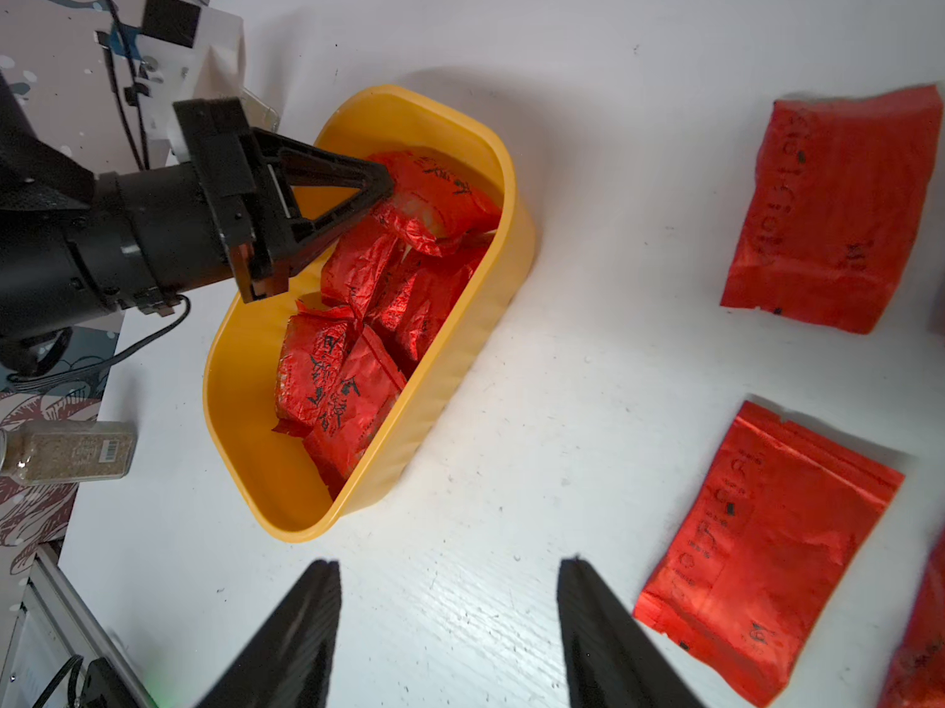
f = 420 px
Which way, and how far, should the hand shift sideways to be centered on the yellow plastic storage box at (389, 118)? Roughly is fine.

My estimate is 4cm left.

Gripper vs the yellow plastic storage box at (389, 118) in the camera picture: move up or move down to point straight at it?

It's up.

The yellow plastic storage box at (389, 118): how far in front of the fingers, along the direction the hand points? Roughly is fine.

That'd be 24cm.

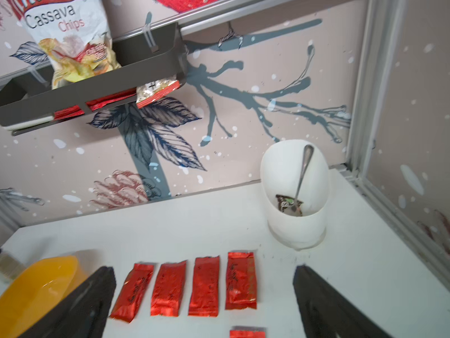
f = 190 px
Which way, and how far, should the hand shift sideways to be centered on the spoon at (309, 149)? Roughly is fine.

My estimate is 20cm right.

Gripper vs the red foil tea bag at (166, 298) in the camera picture: move up or move down to point straight at it?

It's down.

The spoon at (309, 149): how far in front of the fingers, along the direction the hand points? Roughly is fine.

That'd be 27cm.

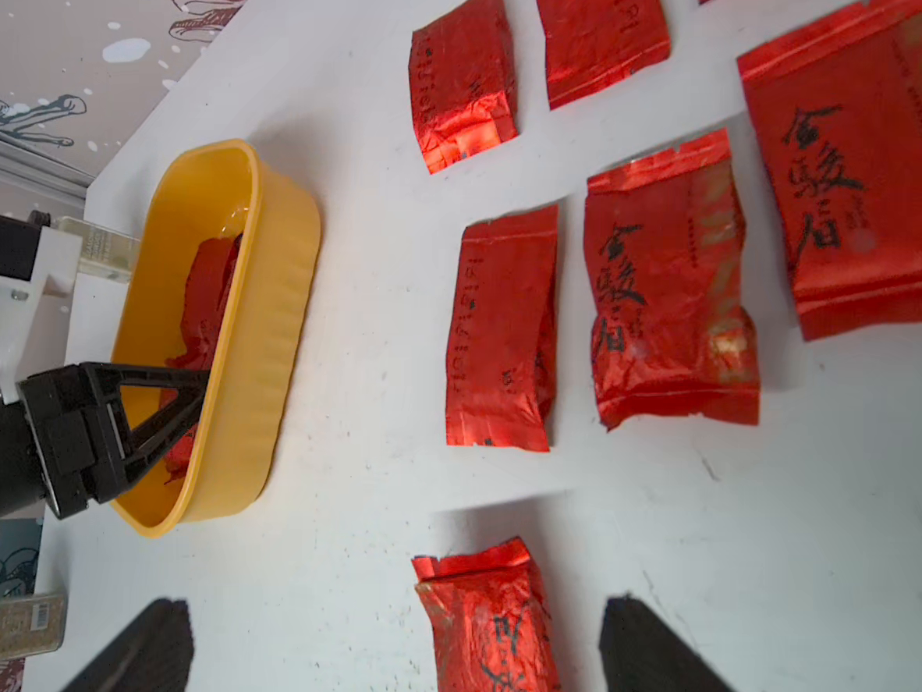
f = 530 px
Which way, and how far, should the hand shift sideways to be centered on the yellow plastic storage box at (219, 195)? Roughly is fine.

My estimate is 14cm left.

Gripper vs the red foil tea bag at (906, 224) in the camera picture: move up or move down to point straight at it?

It's up.

The red foil tea bag at (906, 224): how far in front of the fingers, along the direction the hand points? Roughly is fine.

That'd be 9cm.

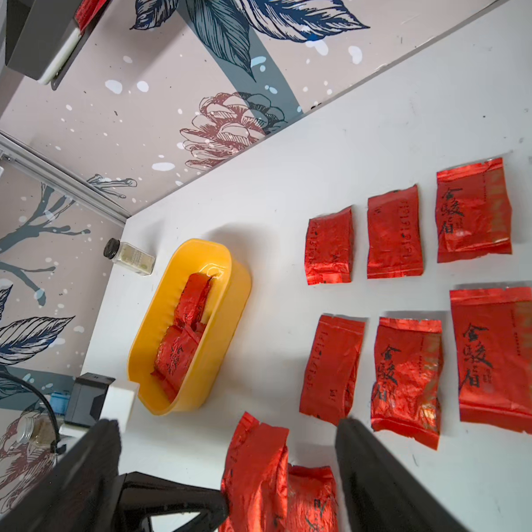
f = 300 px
Which way, and how far, should the hand shift sideways to be centered on the yellow plastic storage box at (201, 256)? Roughly is fine.

My estimate is 4cm left.

The red foil tea bag at (505, 400): how far in front of the fingers, along the direction the hand points? Roughly is fine.

That'd be 10cm.

